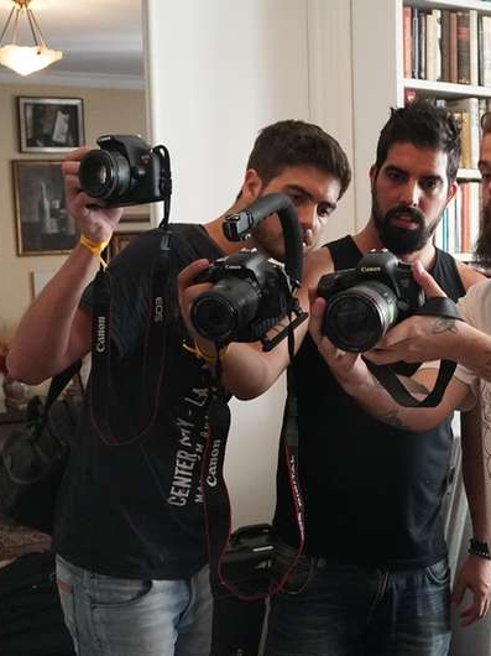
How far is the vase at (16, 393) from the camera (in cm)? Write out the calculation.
Endpoints: (8, 377), (8, 409)
Real span ≈ 21.3 cm
Span in the image = 409 - 377 = 32 px
Focal length ≈ 910 px
Distance = focal length * real span / span in the image = 910 * 21.3 / 32 = 605.7 cm
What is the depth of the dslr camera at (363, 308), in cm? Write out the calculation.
Endpoints: (322, 332), (417, 283)
Real span ≈ 13.4 cm
Span in the image = sqrt((417 - 322)^2 + (332 - 283)^2) = 107 px
Distance = focal length * real span / span in the image = 910 * 13.4 / 107 = 114.0 cm
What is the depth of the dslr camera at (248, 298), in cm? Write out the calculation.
Endpoints: (191, 305), (294, 305)
Real span ≈ 13.3 cm
Span in the image = 294 - 191 = 103 px
Distance = focal length * real span / span in the image = 910 * 13.3 / 103 = 117.5 cm
